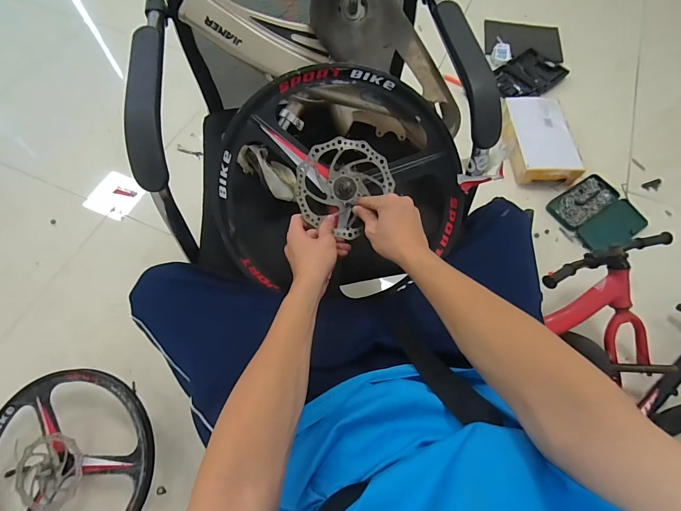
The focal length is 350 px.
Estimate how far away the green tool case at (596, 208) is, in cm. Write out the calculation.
Edges: (569, 188), (626, 244)
Real span ≈ 27.3 cm
Apparent span = √((626 − 569)² + (244 − 188)²) = 80 px
Distance = focal length × real span ÷ apparent span = 350 × 27.3 ÷ 80 = 119.4 cm
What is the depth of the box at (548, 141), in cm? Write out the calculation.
Edges: (542, 97), (542, 181)
Real span ≈ 30.6 cm
Apparent span = 181 − 97 = 84 px
Distance = focal length × real span ÷ apparent span = 350 × 30.6 ÷ 84 = 127.5 cm
